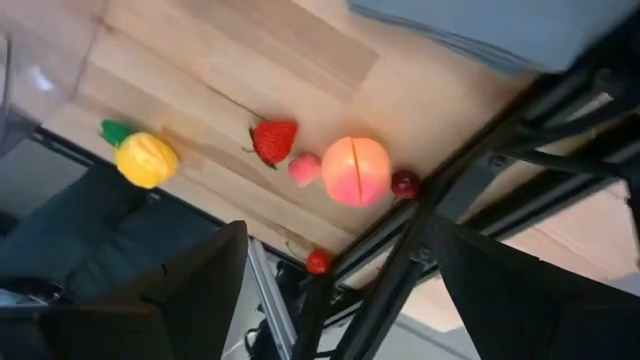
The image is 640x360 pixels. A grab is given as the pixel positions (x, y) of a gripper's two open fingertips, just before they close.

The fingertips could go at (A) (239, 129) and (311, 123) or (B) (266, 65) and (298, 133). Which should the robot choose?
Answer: A

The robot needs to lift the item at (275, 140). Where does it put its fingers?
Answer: [[245, 113], [304, 152]]

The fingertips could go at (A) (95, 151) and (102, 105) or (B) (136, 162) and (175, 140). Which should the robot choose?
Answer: B

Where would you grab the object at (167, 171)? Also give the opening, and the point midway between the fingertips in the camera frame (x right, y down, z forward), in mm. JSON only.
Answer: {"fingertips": [[124, 112], [181, 182]], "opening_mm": 86, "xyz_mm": [-159, -27, 315]}

